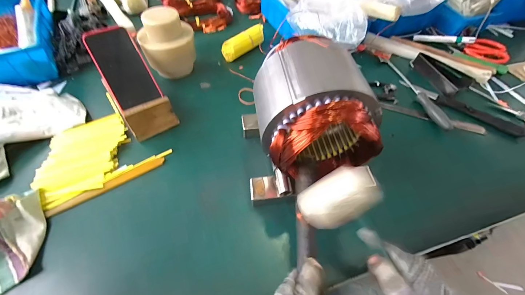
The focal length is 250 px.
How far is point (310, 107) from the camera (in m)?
0.278
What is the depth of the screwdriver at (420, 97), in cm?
54.8
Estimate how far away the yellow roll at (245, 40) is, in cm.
63.0
